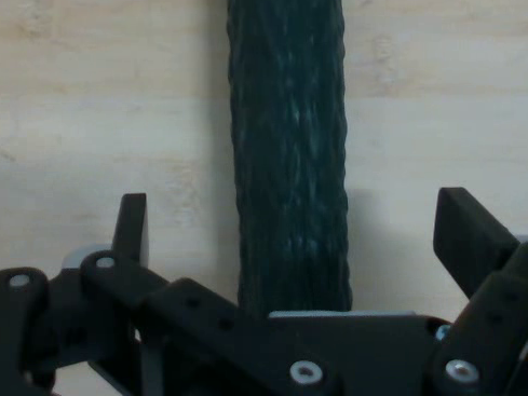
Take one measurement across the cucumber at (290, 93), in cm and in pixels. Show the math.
True span ≈ 3.6 cm
Edges: (230, 97), (343, 91)
Apparent span = √((343 - 230)² + (97 - 91)²) = 113 px
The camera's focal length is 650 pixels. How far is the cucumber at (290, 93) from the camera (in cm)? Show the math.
Distance = focal length × true span / apparent span = 650 × 3.6 / 113 = 20.7 cm
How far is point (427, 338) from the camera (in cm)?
11.1
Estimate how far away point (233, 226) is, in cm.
22.9
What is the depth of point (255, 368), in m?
0.10
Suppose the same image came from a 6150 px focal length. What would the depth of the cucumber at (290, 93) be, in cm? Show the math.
Distance = focal length × true span / apparent span = 6150 × 3.6 / 113 = 195.9 cm
